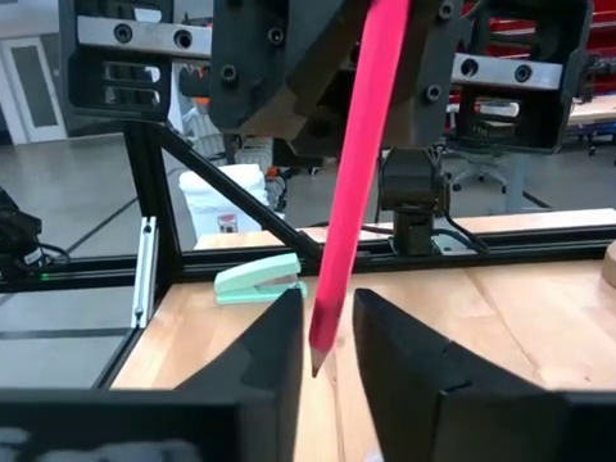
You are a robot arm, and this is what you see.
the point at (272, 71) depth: 0.11 m
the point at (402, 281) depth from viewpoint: 0.57 m
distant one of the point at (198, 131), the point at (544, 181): the point at (544, 181)
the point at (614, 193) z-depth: 3.02 m
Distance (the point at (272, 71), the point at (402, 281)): 0.49 m
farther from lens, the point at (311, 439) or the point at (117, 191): the point at (117, 191)
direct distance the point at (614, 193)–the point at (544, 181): 0.47 m
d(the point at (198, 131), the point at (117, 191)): 1.87 m
